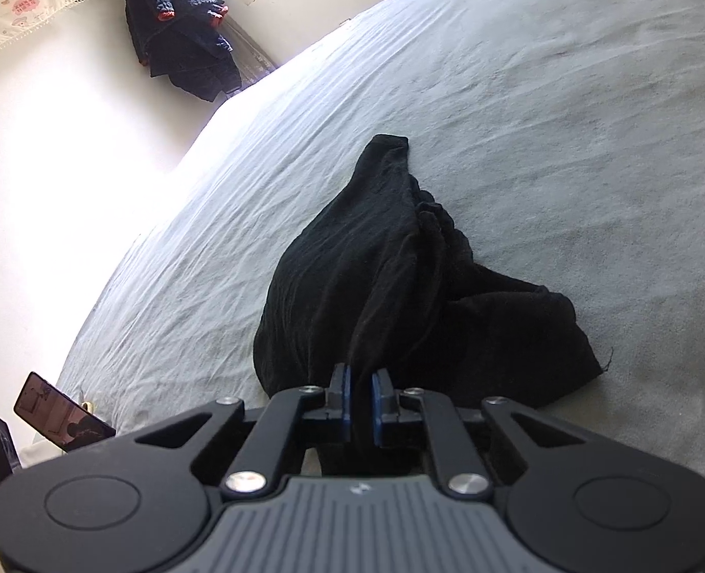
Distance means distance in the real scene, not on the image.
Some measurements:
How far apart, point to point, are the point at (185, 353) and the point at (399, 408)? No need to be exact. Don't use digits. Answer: thirty-seven centimetres
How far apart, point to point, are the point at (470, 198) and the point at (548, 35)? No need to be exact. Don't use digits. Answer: twenty-six centimetres
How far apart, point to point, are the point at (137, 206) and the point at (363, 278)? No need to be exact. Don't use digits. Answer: two hundred four centimetres
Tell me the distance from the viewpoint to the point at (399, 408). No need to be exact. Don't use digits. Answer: ten centimetres
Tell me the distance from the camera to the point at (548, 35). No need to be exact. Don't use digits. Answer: thirty-one centimetres
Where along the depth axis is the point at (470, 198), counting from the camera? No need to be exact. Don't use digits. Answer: twenty-six centimetres
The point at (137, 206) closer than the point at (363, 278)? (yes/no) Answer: no
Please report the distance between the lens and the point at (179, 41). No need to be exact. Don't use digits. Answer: one hundred seventy-nine centimetres
